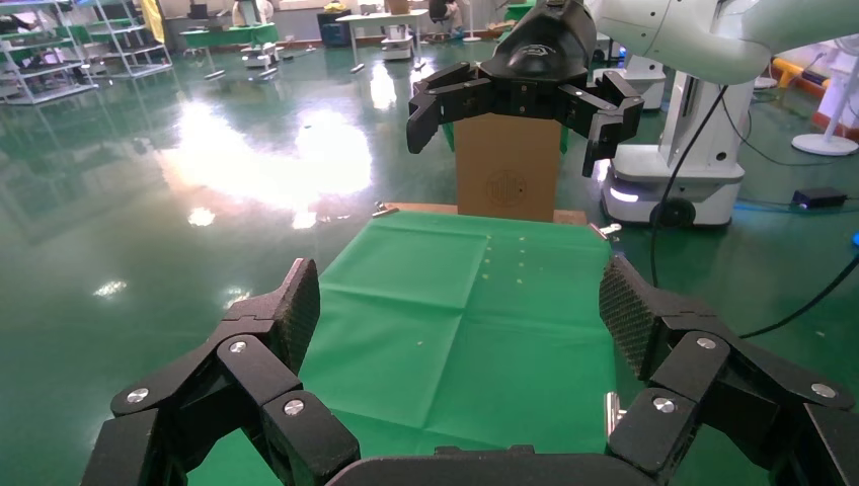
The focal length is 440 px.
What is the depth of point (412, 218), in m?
1.108
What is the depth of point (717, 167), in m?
1.932
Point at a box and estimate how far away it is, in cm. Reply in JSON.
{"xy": [505, 146], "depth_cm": 165.7}
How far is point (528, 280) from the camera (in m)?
0.901
